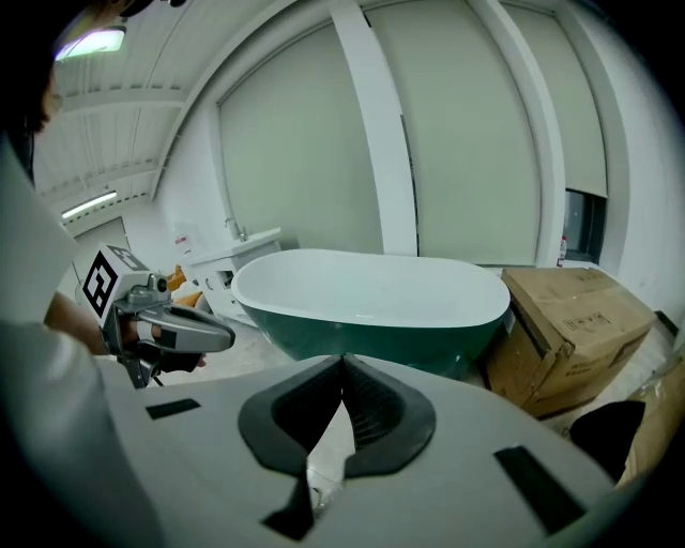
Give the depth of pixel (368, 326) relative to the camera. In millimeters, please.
That's 441 mm.
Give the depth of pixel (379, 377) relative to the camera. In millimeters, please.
That's 76 mm.
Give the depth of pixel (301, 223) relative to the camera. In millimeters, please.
That's 1268 mm.
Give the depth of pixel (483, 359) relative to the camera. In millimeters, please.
That's 617 mm.
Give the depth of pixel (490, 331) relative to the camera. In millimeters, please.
That's 394 mm.
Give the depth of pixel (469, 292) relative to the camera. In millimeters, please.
That's 651 mm.
